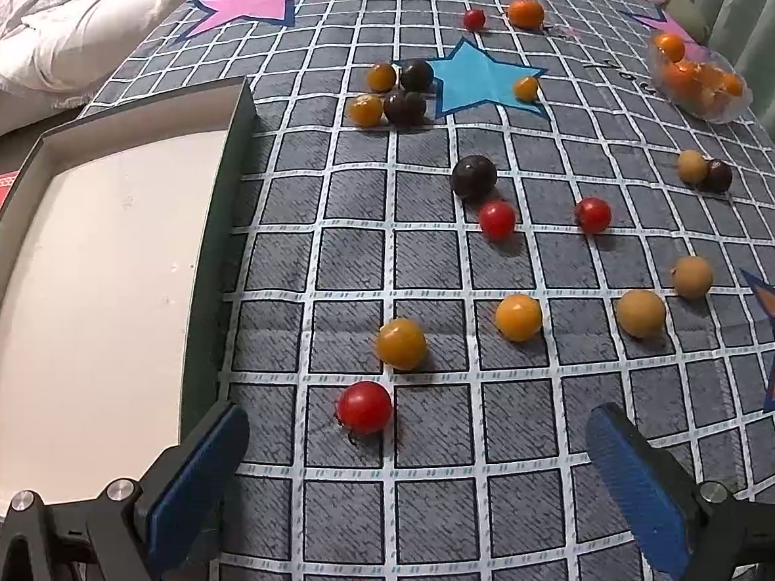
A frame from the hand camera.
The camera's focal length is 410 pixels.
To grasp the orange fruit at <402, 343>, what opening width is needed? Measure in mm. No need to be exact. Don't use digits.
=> Twenty-three millimetres
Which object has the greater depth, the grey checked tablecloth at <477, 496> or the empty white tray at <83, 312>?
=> The empty white tray
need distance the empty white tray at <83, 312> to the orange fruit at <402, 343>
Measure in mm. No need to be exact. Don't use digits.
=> One hundred eighty-nine millimetres
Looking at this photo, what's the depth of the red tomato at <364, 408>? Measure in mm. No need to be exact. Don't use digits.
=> One hundred fifty-five millimetres
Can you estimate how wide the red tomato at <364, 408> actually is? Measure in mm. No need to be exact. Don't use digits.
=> Twenty-three millimetres
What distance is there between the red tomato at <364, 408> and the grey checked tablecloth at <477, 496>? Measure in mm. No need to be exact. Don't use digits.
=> Sixty-two millimetres
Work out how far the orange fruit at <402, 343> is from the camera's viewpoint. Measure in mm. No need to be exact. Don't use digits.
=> One hundred sixty-nine millimetres
